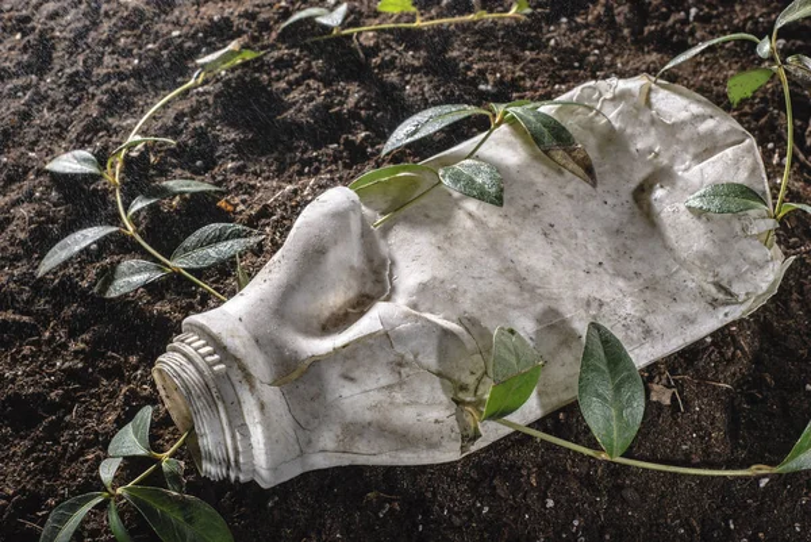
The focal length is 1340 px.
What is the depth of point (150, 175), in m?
0.499
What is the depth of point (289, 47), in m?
0.540
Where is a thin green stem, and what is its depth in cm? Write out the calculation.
Pixel: (637, 462)
Edge pixels: (496, 422), (772, 473)
Span in pixels = √((772 - 496)² + (473 - 422)²) = 281 px
Real span ≈ 8.2 cm
Depth = focal length × real span / span in pixels = 1340 × 8.2 / 281 = 39.1 cm
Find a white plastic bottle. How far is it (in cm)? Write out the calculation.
Pixel: (468, 277)
Edge pixels: (176, 418), (760, 169)
Span in pixels = √((760 - 176)² + (418 - 169)²) = 635 px
Real span ≈ 18.9 cm
Depth = focal length × real span / span in pixels = 1340 × 18.9 / 635 = 39.9 cm
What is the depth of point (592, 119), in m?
0.440
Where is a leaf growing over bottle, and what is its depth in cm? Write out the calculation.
Pixel: (610, 391)
Edge pixels: (596, 323), (621, 454)
Span in pixels = √((621 - 596)² + (454 - 323)²) = 133 px
Real span ≈ 3.8 cm
Depth = focal length × real span / span in pixels = 1340 × 3.8 / 133 = 38.3 cm
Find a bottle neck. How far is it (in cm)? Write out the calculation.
Pixel: (204, 407)
Edge pixels: (175, 338), (235, 480)
Span in pixels = √((235 - 175)² + (480 - 338)²) = 154 px
Real span ≈ 4.4 cm
Depth = focal length × real span / span in pixels = 1340 × 4.4 / 154 = 38.3 cm
